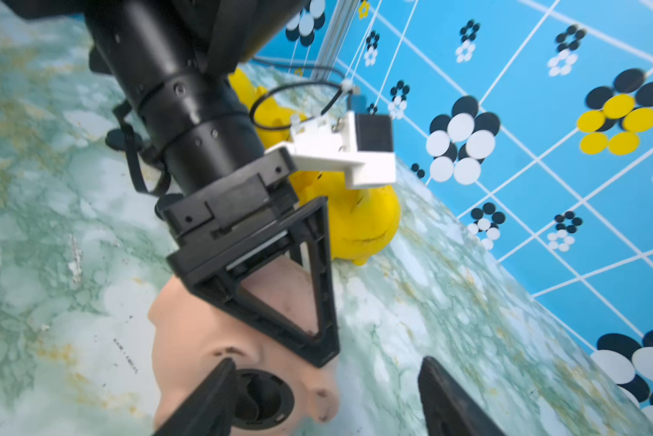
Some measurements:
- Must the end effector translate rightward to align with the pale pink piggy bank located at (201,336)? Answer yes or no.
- no
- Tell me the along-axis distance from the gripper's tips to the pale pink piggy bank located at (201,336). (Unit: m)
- Estimated 0.026 metres.
